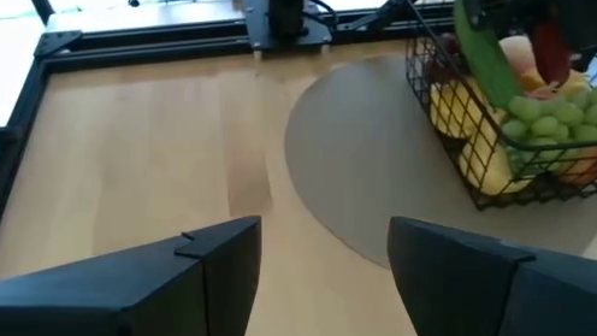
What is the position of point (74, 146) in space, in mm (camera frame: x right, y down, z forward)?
(-287, -28, 490)

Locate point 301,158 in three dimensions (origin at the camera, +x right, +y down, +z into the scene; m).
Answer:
(0.003, -0.012, 0.487)

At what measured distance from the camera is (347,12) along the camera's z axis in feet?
2.283

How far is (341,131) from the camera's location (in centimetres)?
52.2

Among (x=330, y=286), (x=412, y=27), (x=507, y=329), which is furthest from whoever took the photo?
(x=412, y=27)

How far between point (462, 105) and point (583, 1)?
6.02 inches

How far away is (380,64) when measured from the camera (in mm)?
635

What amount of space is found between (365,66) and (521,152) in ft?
1.022

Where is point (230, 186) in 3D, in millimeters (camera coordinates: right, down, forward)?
(-80, 21, 456)

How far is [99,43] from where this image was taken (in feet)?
2.093

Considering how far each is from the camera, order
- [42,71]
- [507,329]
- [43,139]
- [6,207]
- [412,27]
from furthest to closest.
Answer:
1. [412,27]
2. [42,71]
3. [43,139]
4. [6,207]
5. [507,329]

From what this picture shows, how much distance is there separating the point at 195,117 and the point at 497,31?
37.9cm

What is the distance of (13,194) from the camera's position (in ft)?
1.426

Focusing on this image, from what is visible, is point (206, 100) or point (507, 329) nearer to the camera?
point (507, 329)

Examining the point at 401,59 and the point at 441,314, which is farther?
the point at 401,59

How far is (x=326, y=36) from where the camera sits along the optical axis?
63.0cm

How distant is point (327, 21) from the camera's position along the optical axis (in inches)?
26.01

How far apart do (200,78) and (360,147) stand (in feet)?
0.889

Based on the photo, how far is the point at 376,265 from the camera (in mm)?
393

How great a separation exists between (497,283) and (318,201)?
375 mm

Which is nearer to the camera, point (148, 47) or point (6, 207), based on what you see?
point (6, 207)

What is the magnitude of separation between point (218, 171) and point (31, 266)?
0.213m

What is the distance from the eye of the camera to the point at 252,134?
515mm
